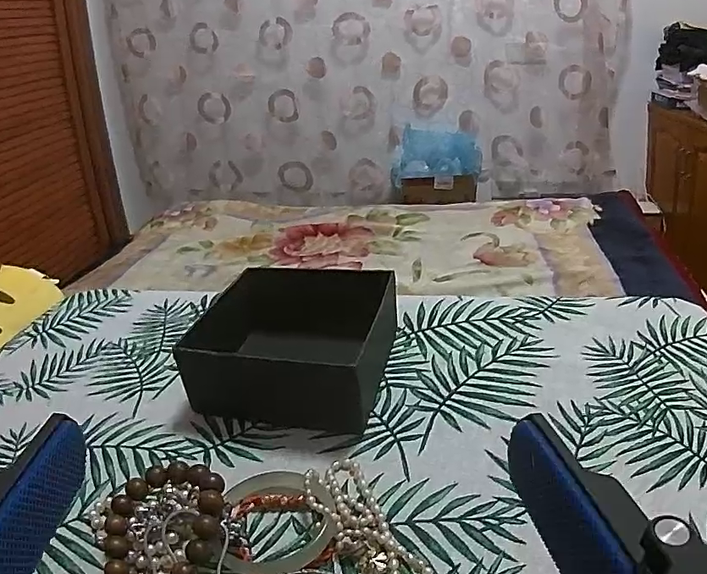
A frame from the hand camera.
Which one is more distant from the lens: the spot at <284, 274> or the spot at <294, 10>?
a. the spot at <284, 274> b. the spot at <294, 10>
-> b
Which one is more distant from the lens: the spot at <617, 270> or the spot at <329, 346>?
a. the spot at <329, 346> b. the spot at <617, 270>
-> b
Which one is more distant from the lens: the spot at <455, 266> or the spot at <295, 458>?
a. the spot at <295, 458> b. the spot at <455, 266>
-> b
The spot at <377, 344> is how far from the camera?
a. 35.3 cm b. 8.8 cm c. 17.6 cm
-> a
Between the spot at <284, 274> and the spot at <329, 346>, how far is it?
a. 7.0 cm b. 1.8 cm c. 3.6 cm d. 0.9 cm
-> a
